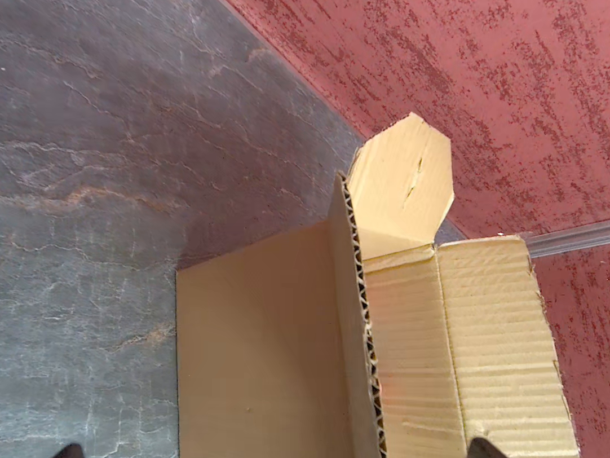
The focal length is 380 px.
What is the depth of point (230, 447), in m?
0.251
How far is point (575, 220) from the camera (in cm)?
75.0
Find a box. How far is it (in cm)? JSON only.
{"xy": [402, 378], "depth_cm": 30.5}
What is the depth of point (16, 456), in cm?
22.3
